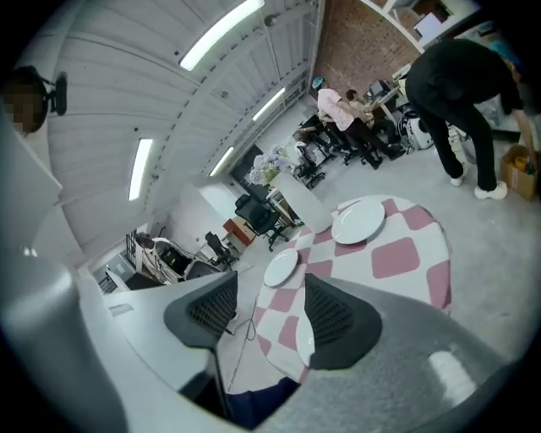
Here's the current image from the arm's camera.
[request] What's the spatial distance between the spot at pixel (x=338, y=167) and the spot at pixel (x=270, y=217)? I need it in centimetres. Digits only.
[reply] 222.9
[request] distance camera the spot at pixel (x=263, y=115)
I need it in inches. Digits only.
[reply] 145.1
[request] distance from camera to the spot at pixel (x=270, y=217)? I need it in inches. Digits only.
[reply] 92.9
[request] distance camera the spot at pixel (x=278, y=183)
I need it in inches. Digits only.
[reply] 15.0
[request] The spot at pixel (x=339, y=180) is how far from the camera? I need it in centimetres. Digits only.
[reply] 231.6
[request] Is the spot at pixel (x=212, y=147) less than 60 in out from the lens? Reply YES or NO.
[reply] NO
